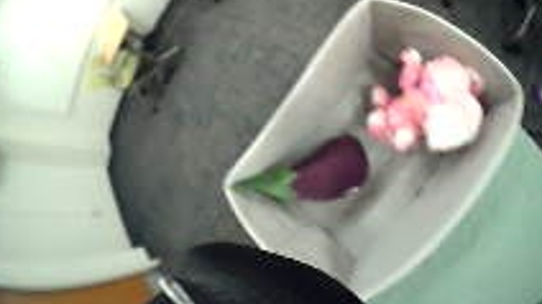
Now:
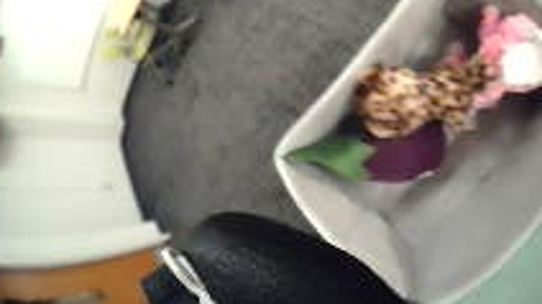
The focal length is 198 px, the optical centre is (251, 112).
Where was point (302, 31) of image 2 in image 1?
[277, 61]
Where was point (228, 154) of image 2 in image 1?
[214, 180]
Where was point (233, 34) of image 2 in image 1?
[215, 63]
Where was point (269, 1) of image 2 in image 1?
[248, 30]
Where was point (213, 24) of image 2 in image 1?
[195, 53]
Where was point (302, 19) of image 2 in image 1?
[280, 47]
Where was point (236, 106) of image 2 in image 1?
[220, 133]
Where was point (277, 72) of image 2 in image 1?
[258, 99]
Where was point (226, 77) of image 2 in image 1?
[209, 105]
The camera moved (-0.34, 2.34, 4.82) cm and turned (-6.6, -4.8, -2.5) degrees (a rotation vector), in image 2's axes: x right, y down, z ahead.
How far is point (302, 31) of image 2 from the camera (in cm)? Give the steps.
Match in image 1: (277, 61)
Lens distortion: small
Corrected for the turn = (277, 61) rotated by (6.6, 4.8, 2.5) degrees = (298, 36)
Disparity in y = 36 - 31 = 5 px, too small to triangulate
Depth ~ 120.1 cm
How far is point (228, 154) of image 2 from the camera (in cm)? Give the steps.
Match in image 1: (214, 180)
Lens distortion: small
Corrected for the turn = (214, 180) rotated by (6.6, 4.8, 2.5) degrees = (230, 153)
Disparity in x = 230 - 228 = 2 px, too small to triangulate
Depth ~ 142.8 cm
